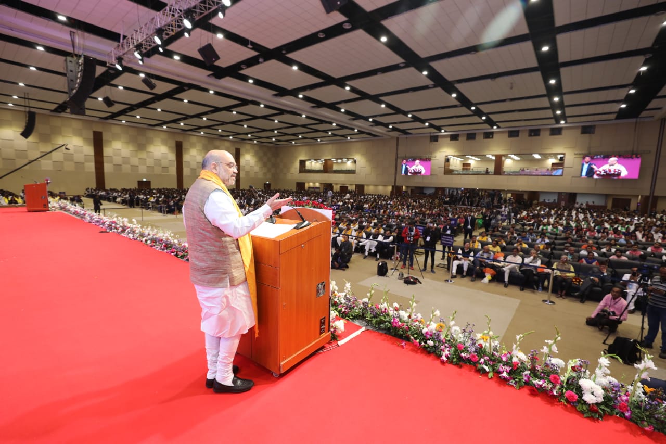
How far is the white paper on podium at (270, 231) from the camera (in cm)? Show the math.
Endpoints: (250, 233), (295, 224)
Physical size ≈ 37.6 cm
Apparent size = √((295 - 250)² + (233 - 224)²) = 46 px
Focal length ≈ 300 px
Depth = focal length · physical size / apparent size = 300 · 37.6 / 46 = 245.2 cm
